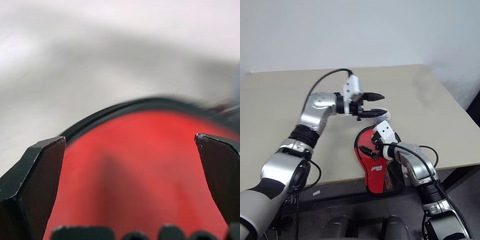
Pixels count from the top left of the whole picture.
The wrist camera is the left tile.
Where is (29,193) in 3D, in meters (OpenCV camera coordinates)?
(-0.029, 0.024, 0.062)

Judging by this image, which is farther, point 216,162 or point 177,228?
point 216,162

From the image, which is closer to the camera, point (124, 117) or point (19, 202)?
point (19, 202)

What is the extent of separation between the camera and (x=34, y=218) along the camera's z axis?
0.065m

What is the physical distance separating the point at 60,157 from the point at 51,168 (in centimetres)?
1.3

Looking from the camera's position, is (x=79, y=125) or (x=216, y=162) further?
(x=79, y=125)

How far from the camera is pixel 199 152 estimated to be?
104 mm

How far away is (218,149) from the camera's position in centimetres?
8.6

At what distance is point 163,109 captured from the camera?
0.152 metres

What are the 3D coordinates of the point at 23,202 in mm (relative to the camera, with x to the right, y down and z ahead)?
(-30, 25, 58)

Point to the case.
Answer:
(140,165)

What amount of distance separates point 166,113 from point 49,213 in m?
0.106

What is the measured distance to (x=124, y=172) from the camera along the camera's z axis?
12.0cm

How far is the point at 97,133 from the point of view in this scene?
14.0cm

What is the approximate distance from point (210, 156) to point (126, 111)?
71mm

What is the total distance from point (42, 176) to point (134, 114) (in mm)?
91

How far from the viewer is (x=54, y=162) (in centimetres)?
8.5

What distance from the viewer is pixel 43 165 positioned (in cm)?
7.3
